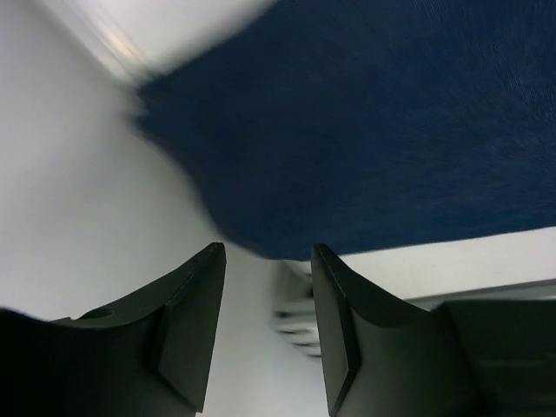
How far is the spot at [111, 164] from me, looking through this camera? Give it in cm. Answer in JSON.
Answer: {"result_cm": 27.0}
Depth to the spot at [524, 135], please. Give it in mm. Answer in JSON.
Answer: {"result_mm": 159}
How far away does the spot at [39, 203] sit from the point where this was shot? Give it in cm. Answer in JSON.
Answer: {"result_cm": 23.5}
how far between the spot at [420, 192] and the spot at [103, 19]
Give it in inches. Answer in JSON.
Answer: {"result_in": 7.8}
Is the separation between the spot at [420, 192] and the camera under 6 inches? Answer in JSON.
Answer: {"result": false}
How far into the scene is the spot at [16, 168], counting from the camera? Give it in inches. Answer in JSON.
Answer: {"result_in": 8.9}
